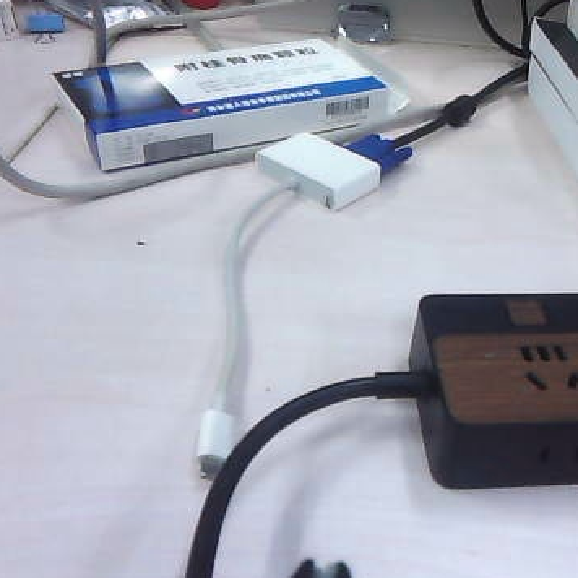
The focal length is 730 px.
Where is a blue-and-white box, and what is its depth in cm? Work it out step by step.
Position in the image: (151, 111)
Edge pixels: (82, 121), (376, 76)
Size in the image = √((376 − 82)² + (121 − 76)²) = 297 px
Actual size ≈ 18.9 cm
Depth = focal length × actual size / size in the image = 730 × 18.9 / 297 = 46.5 cm
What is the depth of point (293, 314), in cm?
33.0
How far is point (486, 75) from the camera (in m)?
0.578
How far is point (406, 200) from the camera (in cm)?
41.7
